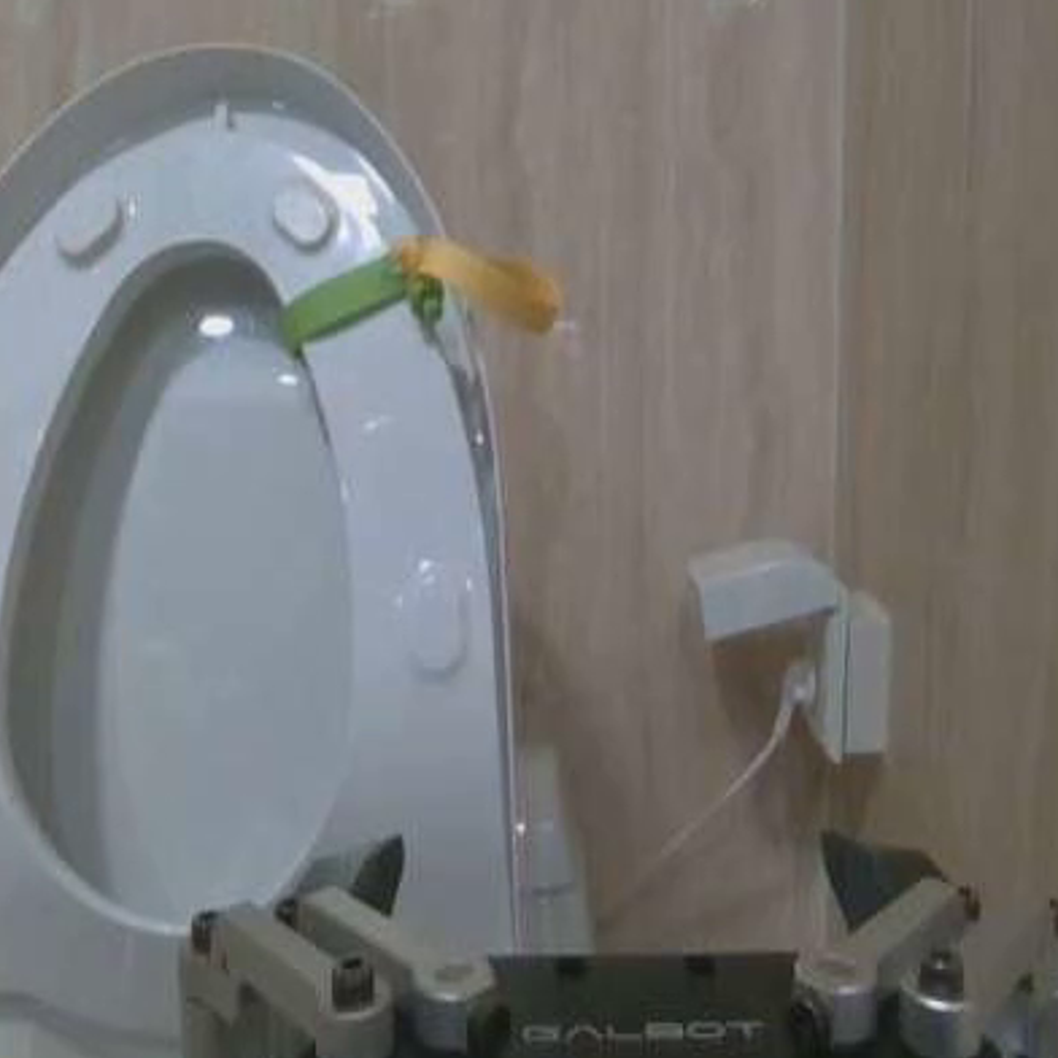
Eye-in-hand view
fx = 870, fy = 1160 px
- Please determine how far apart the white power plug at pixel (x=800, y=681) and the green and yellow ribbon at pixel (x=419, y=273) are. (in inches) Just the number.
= 17.1
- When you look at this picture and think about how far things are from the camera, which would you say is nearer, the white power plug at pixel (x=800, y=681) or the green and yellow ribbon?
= green and yellow ribbon
